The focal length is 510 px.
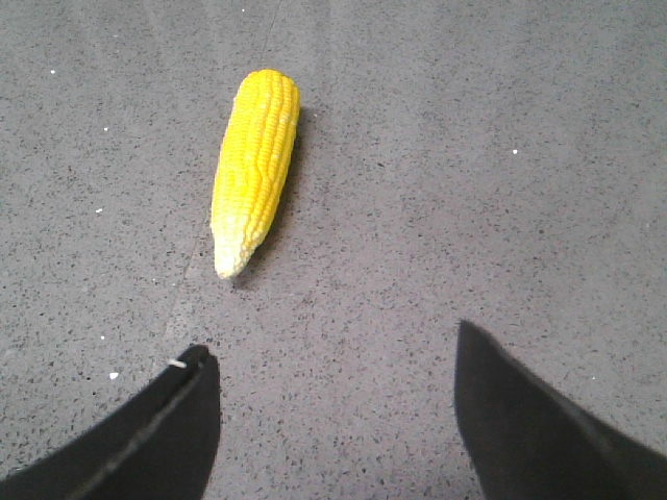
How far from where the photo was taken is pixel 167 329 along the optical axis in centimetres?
31.5

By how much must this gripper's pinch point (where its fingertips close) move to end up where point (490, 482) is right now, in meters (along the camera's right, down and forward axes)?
(0.027, 0.015, -0.018)

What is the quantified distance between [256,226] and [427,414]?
15.1cm

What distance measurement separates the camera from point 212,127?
430mm

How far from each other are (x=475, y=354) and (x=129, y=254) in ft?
0.975

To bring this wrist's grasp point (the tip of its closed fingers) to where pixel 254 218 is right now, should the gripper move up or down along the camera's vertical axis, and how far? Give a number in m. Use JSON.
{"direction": "up", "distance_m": 0.044}

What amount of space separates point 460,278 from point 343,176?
0.120 meters

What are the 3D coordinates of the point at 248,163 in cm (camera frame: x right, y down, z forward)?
(-5.4, -5.0, 34.2)

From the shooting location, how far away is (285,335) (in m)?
0.310

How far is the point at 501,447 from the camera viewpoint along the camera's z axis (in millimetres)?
92

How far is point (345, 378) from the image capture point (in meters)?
0.292

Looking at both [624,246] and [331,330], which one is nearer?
[331,330]

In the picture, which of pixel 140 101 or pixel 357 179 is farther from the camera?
pixel 140 101

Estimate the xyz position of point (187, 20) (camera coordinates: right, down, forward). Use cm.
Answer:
(-14.8, -22.6, 53.6)

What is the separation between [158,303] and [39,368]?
74 mm

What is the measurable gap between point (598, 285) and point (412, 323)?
0.401ft

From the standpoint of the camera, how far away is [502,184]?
383 millimetres

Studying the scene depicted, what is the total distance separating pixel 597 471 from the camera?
6.5 centimetres

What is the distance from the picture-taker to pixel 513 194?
377 mm

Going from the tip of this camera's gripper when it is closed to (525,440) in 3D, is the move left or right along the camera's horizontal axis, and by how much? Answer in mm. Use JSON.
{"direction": "right", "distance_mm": 28}

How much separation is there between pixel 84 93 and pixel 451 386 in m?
0.396

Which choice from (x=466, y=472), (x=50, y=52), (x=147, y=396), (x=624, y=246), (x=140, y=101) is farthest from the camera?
(x=50, y=52)

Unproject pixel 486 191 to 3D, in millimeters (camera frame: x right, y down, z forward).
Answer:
(115, -35, 380)

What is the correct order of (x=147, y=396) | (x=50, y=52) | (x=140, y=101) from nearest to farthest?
1. (x=147, y=396)
2. (x=140, y=101)
3. (x=50, y=52)

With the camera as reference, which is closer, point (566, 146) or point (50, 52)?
point (566, 146)

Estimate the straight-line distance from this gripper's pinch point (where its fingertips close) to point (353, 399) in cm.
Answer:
17.8

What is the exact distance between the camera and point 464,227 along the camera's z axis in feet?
1.176
